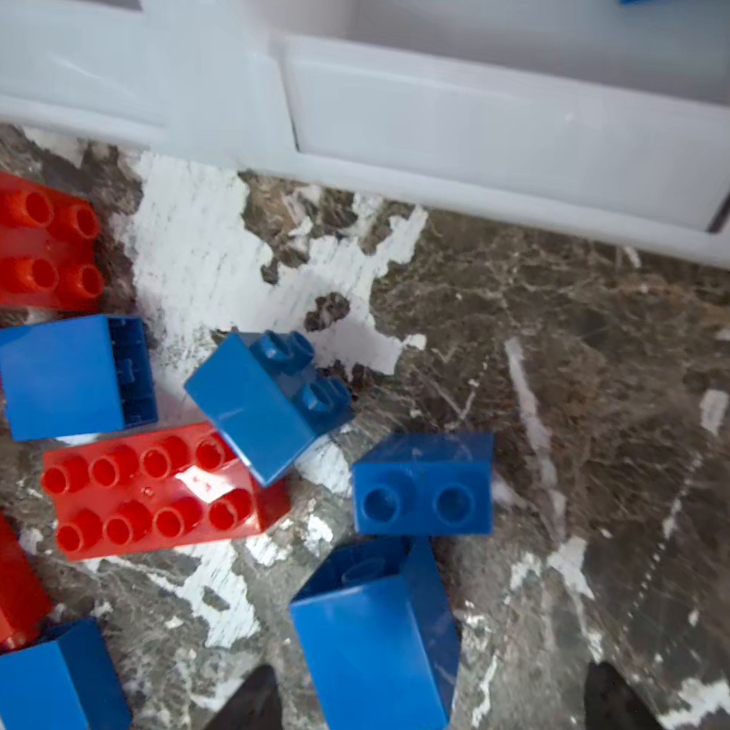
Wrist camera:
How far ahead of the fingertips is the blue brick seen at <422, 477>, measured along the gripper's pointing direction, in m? 0.031 m.
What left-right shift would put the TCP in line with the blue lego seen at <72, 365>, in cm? 10.4 cm left.
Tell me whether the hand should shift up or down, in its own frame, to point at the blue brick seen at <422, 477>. Up.
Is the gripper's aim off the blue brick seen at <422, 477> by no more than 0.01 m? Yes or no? No.
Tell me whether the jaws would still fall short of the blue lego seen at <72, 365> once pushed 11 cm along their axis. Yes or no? No.
